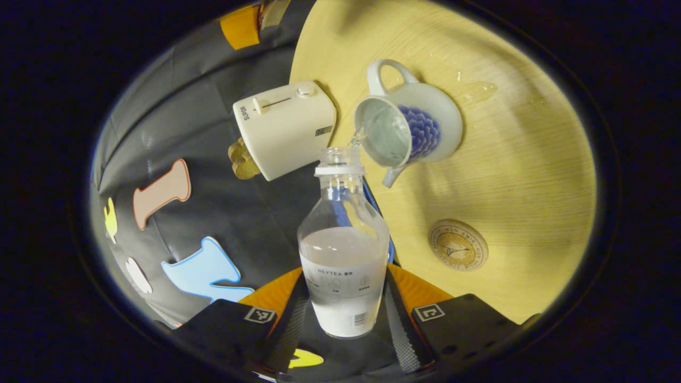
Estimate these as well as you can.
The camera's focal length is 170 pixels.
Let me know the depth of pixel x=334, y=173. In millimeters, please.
101 millimetres.

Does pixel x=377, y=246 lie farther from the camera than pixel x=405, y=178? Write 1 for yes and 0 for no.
0

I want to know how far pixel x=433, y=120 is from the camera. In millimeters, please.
114 millimetres.

